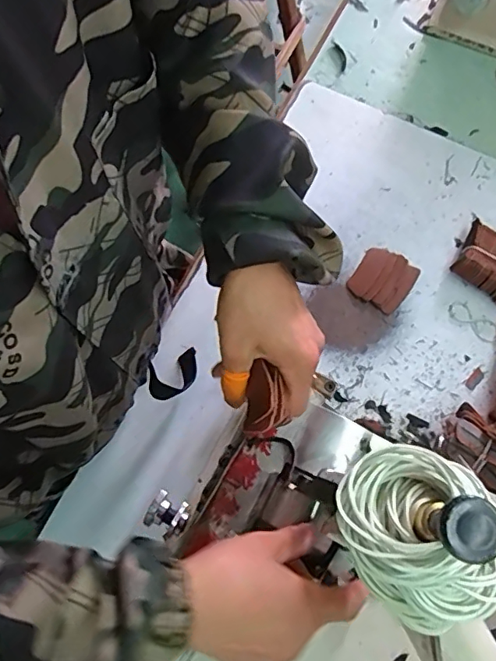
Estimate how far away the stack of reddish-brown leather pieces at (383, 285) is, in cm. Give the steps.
Opposite edges: (401, 254), (369, 303)
Real size ≈ 7.0 cm
Size in pixels = √((401 − 369)² + (303 − 254)²) = 59 px
Focal length ≈ 520 px
Depth = focal length × real size ÷ size in pixels = 520 × 7.0 ÷ 59 = 61.7 cm
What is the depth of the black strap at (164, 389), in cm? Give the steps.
Opposite edges: (192, 347), (153, 398)
Real size ≈ 6.8 cm
Size in pixels = √((192 − 153)² + (398 − 347)²) = 64 px
Depth = focal length × real size ÷ size in pixels = 520 × 6.8 ÷ 64 = 55.2 cm
